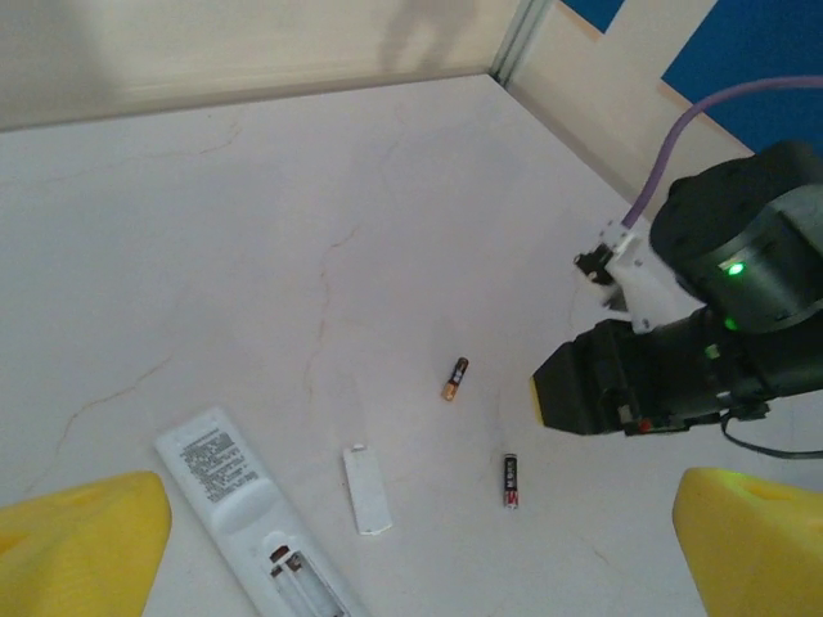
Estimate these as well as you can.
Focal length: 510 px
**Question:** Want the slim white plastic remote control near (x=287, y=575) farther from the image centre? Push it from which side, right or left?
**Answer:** Right

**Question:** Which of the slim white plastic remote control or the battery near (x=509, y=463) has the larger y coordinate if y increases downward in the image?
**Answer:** The slim white plastic remote control

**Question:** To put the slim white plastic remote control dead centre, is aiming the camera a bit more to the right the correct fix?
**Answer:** No

